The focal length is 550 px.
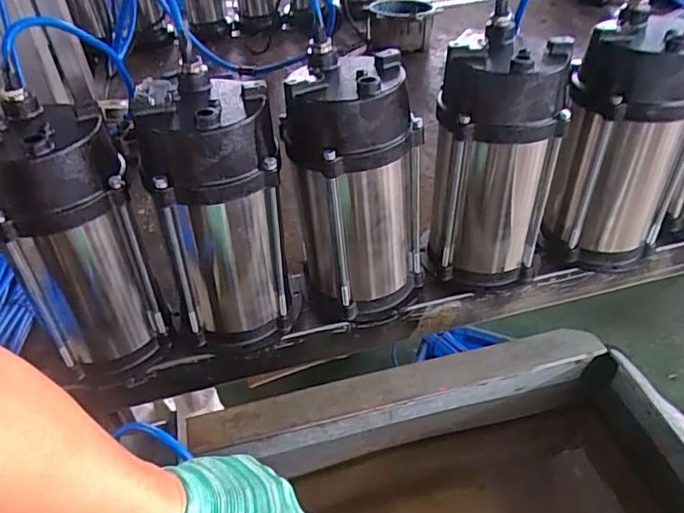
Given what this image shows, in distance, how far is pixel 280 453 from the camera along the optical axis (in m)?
0.537

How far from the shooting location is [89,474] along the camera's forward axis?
0.308 metres

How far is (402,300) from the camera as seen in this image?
1.992 feet

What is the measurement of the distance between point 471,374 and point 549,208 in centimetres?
23.8

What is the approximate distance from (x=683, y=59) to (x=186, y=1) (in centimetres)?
103.6

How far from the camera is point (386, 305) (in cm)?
60.2

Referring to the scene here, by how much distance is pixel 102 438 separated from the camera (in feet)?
1.074

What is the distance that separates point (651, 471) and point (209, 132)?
20.56 inches

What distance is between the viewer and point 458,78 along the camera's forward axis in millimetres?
514

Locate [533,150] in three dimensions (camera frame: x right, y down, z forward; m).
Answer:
(0.182, -0.100, 0.525)

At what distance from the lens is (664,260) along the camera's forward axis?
0.678 m

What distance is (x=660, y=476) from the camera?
53.4cm

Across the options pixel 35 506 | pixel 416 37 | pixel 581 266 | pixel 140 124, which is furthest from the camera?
pixel 416 37

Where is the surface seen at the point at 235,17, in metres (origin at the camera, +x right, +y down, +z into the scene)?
(-0.248, -0.557, 1.288)

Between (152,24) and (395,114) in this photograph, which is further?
(152,24)

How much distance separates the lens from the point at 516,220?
58.7 centimetres

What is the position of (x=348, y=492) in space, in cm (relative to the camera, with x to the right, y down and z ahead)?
(0.7, 25.9, 60.8)

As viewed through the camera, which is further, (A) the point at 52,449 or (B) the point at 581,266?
(B) the point at 581,266

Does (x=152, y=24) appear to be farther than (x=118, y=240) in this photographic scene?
Yes

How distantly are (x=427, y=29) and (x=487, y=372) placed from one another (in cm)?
82.8

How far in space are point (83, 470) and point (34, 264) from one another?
9.31 inches

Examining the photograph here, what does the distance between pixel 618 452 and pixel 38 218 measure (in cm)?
59.7

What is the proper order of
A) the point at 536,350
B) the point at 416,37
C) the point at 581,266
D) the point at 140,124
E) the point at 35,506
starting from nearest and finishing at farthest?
the point at 35,506 < the point at 140,124 < the point at 536,350 < the point at 581,266 < the point at 416,37
